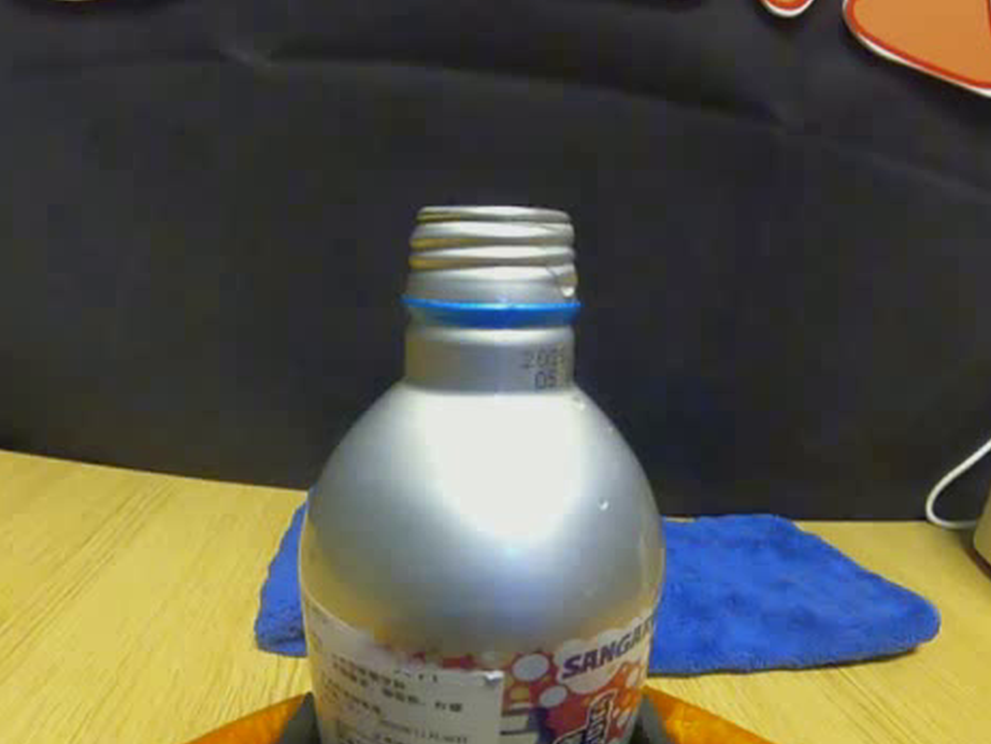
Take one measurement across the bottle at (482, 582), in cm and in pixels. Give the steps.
Actual size ~ 5.0 cm
Opposite edges: (299, 582), (661, 582)
Size in the image = 661 - 299 = 362 px
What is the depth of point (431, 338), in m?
0.089
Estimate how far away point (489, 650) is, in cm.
8.1
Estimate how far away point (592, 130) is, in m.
0.262
